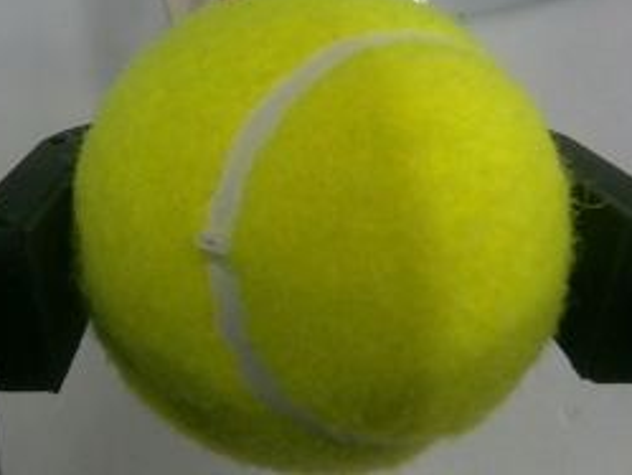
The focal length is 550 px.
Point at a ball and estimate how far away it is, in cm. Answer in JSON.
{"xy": [323, 214], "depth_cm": 6.1}
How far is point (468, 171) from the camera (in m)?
0.065
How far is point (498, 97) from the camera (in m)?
0.069
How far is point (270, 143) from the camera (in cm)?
6.2
